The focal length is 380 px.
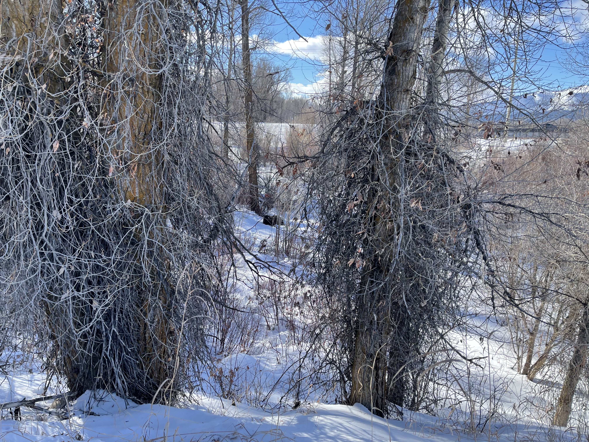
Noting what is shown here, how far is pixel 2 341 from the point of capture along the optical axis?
3396mm

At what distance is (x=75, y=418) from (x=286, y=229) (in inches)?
272

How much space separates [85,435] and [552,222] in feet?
15.2

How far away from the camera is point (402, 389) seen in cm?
461

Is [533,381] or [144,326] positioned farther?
[533,381]

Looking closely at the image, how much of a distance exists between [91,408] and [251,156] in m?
3.15

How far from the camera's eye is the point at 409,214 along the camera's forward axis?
3910 millimetres

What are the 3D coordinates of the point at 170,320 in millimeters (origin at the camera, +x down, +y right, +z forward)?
(956, -1186, 3605)

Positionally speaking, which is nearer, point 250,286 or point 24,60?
point 24,60

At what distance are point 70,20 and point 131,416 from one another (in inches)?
132

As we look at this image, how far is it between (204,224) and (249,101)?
7.32 meters

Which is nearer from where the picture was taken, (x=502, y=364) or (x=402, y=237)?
(x=402, y=237)

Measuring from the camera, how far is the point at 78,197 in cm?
329

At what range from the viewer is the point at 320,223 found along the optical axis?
4.54 m

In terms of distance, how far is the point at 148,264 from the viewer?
3.39m

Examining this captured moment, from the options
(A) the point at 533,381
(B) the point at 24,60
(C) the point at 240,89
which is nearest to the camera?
(B) the point at 24,60

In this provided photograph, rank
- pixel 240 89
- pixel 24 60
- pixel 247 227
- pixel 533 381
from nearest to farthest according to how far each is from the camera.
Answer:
pixel 24 60 < pixel 240 89 < pixel 533 381 < pixel 247 227

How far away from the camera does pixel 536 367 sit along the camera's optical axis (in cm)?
866

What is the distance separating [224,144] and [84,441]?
3.04 m

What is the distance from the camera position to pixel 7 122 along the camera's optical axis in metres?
2.93

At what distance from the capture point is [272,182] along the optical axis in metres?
10.5

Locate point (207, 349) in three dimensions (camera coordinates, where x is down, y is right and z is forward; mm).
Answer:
(1430, -961, 4168)

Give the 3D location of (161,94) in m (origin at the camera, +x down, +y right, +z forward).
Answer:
(-1.13, -1.19, 3.36)
